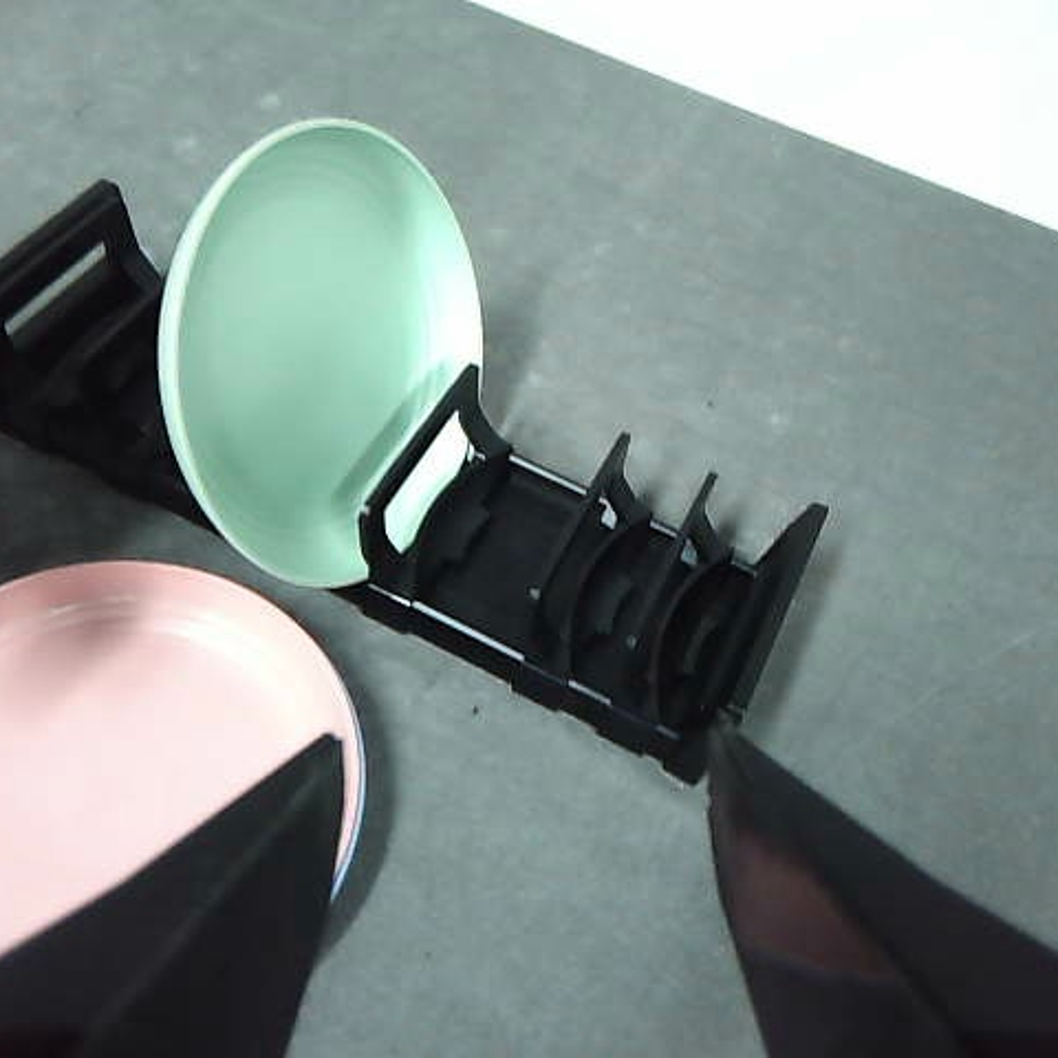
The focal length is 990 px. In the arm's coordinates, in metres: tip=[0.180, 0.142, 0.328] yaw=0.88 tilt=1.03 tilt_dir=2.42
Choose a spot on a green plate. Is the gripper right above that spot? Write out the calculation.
Green plate: pixel (322, 314)
Where the gripper would land: below the picture
Gap right in the picture ≈ -0.083 m
Gap up in the picture ≈ 0.298 m
Picture right, in the arm's axes = (cos(yaw), sin(yaw)) = (cos(0.88), sin(0.88)) = (0.637, 0.771)
Picture up, in the arm's axes = (-sin(yaw), cos(yaw)) = (-0.771, 0.637)
Move = gap right × picture right + gap up × picture up = -0.083 × (0.637, 0.771) + 0.298 × (-0.771, 0.637) = (-0.283, 0.126) m
Goal = tip + move = (0.180, 0.142) + (-0.283, 0.126) = (-0.103, 0.268) m
Distance to move = √((-0.283)² + 0.126²) = 0.310 m
Lined up (within 0.02 m)? 0.310 ≥ 0.02, so no
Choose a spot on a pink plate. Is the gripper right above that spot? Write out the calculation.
Pink plate: pixel (9, 772)
Where the gripper would land: below the picture
Gap right in the picture ≈ -0.200 m
Gap up in the picture ≈ 0.119 m
Picture right, in the arm's axes = (cos(yaw), sin(yaw)) = (cos(0.88), sin(0.88)) = (0.637, 0.771)
Picture up, in the arm's axes = (-sin(yaw), cos(yaw)) = (-0.771, 0.637)
Move = gap right × picture right + gap up × picture up = -0.200 × (0.637, 0.771) + 0.119 × (-0.771, 0.637) = (-0.219, -0.078) m
Goal = tip + move = (0.180, 0.142) + (-0.219, -0.078) = (-0.039, 0.064) m
Distance to move = √((-0.219)² + (-0.078)²) = 0.232 m
Lined up (within 0.02 m)? 0.232 ≥ 0.02, so no
